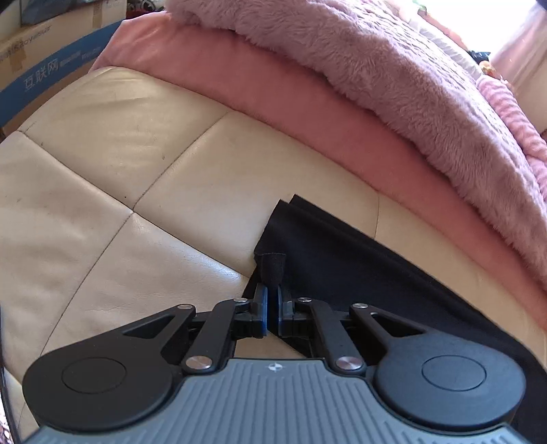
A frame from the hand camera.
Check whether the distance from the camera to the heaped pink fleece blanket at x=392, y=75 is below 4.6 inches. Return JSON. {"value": false}
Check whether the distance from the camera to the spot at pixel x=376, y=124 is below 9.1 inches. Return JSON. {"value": false}
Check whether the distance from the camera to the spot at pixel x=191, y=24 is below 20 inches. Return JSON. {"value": true}
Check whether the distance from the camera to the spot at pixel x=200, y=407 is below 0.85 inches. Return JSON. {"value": false}
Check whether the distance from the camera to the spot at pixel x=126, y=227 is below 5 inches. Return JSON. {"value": false}
